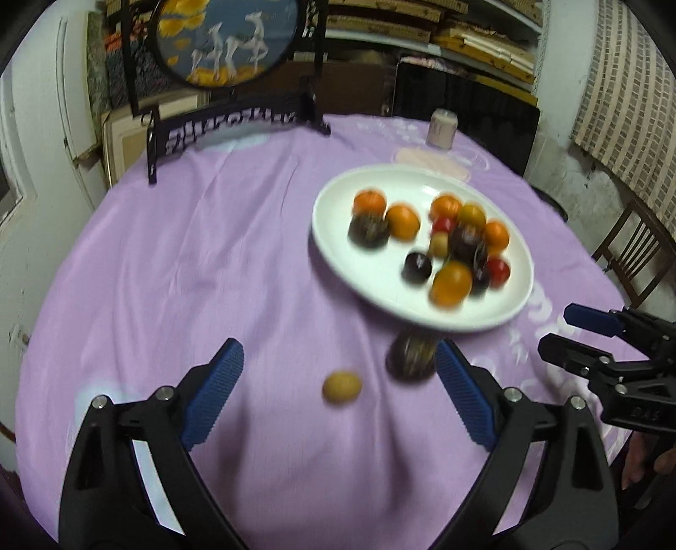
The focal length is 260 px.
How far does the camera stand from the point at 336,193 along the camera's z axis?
29.4 cm

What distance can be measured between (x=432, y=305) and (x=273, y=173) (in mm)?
295

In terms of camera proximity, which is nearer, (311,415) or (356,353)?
(311,415)

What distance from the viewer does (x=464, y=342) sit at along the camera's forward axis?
8.07 inches

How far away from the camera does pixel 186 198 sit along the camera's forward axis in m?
0.318

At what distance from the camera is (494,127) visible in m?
1.086

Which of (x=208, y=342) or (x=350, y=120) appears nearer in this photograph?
(x=208, y=342)

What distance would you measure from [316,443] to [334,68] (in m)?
1.280

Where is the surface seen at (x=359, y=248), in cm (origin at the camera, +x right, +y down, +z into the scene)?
(2.2, -2.0, 26.3)

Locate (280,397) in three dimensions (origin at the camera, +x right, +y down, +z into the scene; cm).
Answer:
(-4.0, 8.9, 16.1)

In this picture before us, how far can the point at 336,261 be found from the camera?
211mm

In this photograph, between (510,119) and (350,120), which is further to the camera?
(510,119)

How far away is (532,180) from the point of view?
1295 mm

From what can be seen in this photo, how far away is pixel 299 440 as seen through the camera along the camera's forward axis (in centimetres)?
14.3

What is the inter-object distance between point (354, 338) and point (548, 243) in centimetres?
36.0

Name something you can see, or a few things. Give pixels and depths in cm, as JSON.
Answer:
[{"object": "purple tablecloth", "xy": [211, 262], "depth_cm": 23.6}, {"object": "black carved stand", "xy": [235, 119], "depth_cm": 44.2}, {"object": "dark round fruit", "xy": [411, 360], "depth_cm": 17.1}, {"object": "small yellow fruit", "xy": [342, 385], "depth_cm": 15.7}]

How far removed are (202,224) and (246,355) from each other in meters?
0.176

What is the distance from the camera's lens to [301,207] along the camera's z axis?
1.020 feet
